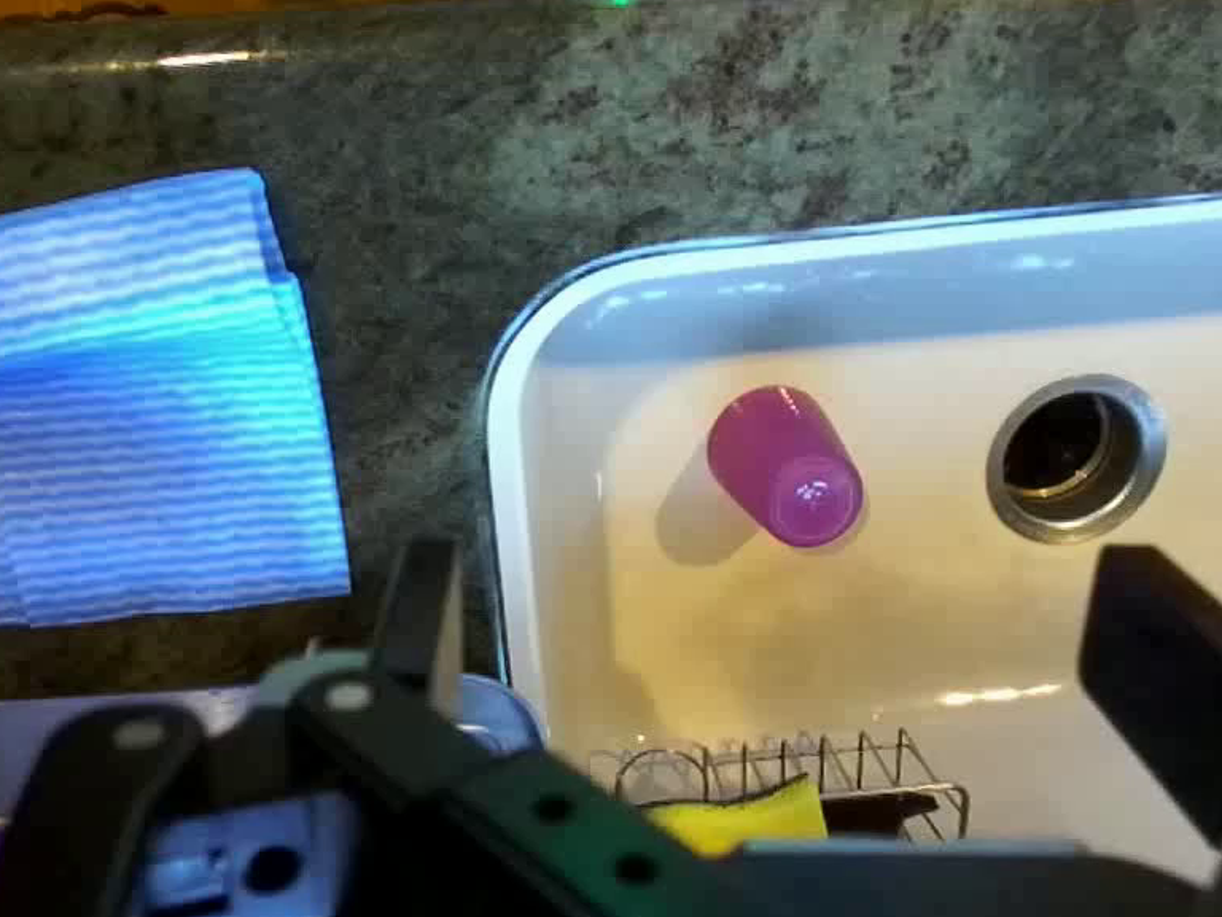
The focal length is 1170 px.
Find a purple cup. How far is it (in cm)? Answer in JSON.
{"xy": [786, 465], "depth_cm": 61.2}
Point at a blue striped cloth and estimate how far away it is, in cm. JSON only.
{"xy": [108, 411], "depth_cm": 42.6}
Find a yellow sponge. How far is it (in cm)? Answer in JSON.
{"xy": [739, 820], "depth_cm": 59.8}
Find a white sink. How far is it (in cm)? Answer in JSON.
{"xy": [516, 489], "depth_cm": 46.4}
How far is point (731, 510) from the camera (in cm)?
70.7
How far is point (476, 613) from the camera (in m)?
0.48
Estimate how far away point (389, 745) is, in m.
0.11
